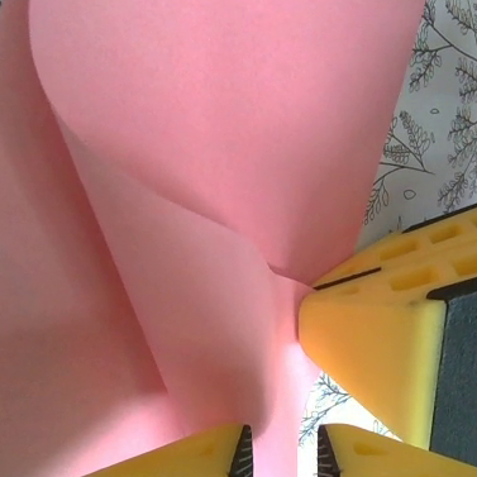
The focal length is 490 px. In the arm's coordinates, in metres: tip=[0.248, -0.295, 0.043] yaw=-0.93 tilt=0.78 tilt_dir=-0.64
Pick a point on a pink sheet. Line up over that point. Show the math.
Pink sheet: at (138, 225)
Going straight down, the gripper lands at: (228, 410)
Offset right in the image ≈ -0.015 m
Offset up in the image ≈ 0.041 m
Image right, in the arm's axes = (cos(yaw), sin(yaw)) = (cos(-0.93), sin(-0.93)) = (0.598, -0.802)
Image up, in the arm's axes = (-sin(yaw), cos(yaw)) = (0.802, 0.598)
Move = offset right * image right + offset up * image up = -0.015 * (0.598, -0.802) + 0.041 * (0.802, 0.598) = (0.024, 0.037) m
Target = tip + move = (0.248, -0.295) + (0.024, 0.037) = (0.272, -0.258) m
Distance to move = sqrt(0.024^2 + 0.037^2) = 0.044 m
Already lined up (within 0.02 m)? 0.044 >= 0.02, so no
